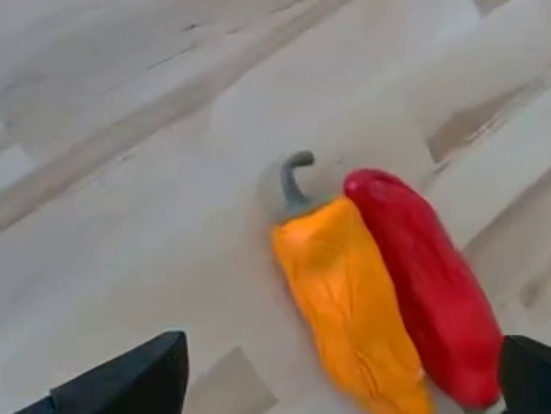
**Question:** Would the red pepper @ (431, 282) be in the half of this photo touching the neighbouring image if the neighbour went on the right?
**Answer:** yes

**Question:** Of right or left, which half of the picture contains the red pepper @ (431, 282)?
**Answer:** right

